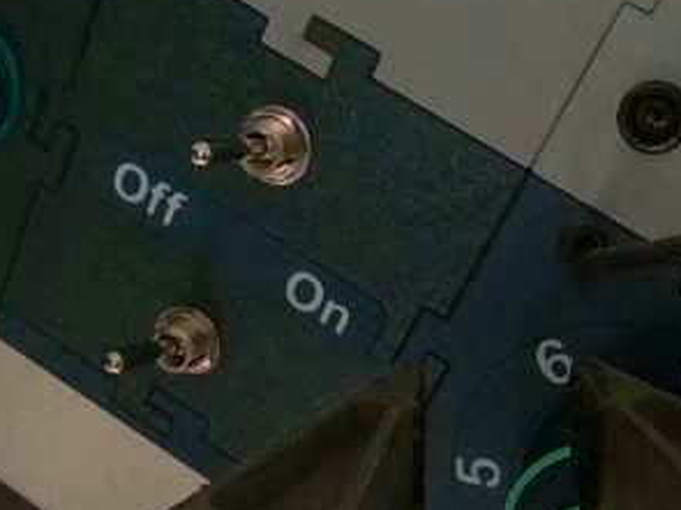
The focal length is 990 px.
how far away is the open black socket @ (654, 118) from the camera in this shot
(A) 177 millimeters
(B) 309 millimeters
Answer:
(A)
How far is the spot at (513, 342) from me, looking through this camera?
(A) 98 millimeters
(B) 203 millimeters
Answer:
(B)
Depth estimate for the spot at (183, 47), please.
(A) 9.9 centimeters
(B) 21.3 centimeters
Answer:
(B)
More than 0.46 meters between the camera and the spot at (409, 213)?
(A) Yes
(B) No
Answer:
(B)
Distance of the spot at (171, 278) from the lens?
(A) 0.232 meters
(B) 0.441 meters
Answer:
(A)
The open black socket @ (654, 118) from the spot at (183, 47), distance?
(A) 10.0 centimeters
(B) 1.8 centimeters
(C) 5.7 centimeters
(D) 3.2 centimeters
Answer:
(A)
